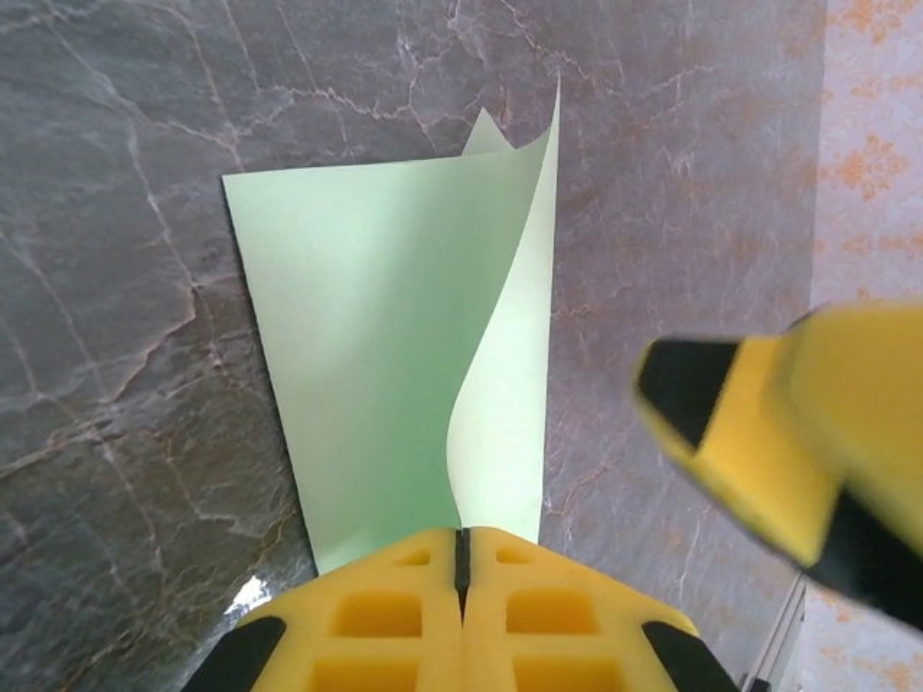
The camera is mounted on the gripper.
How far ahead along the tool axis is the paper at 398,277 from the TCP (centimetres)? approx. 3.8 cm
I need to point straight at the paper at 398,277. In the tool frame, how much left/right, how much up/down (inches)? left 0.5 in, up 1.4 in
